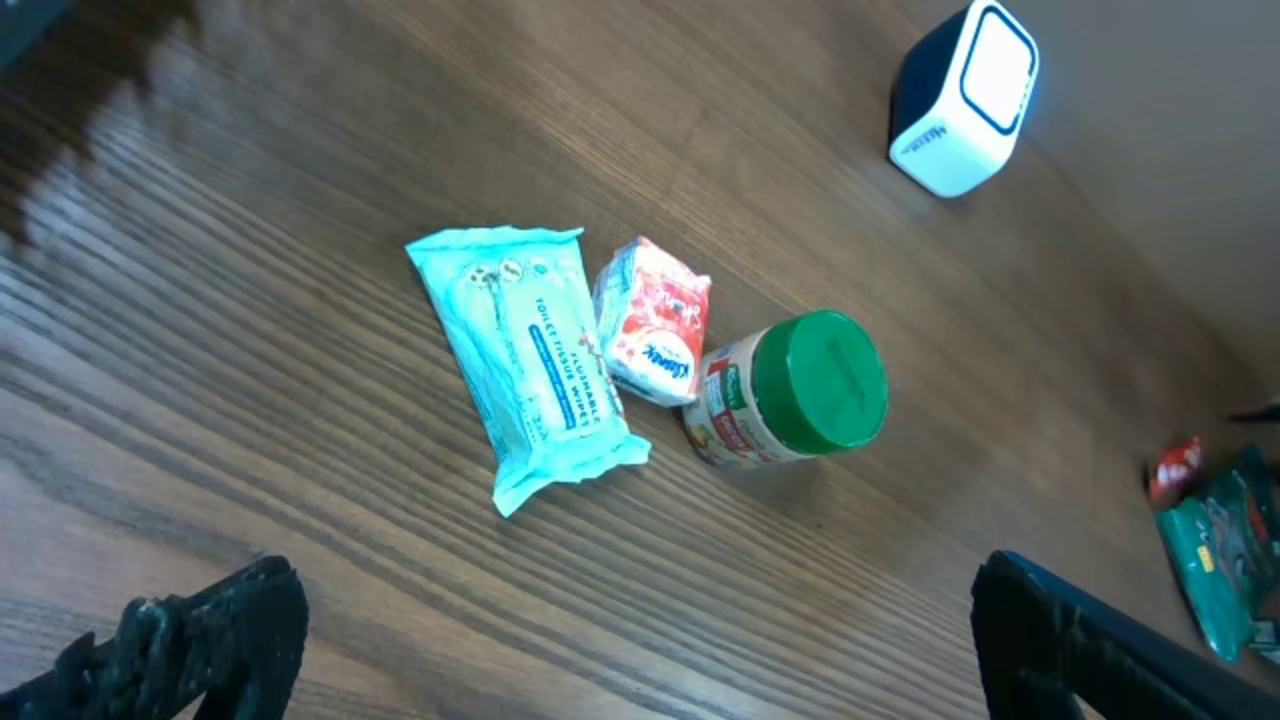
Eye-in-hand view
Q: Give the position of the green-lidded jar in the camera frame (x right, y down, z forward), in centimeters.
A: 6.5, 2.0, 28.5
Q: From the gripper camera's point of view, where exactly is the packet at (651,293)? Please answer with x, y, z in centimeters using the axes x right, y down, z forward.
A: 0.5, -3.4, 31.8
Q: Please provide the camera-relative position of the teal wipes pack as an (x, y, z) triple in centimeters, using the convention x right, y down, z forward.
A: -6.0, -3.7, 28.4
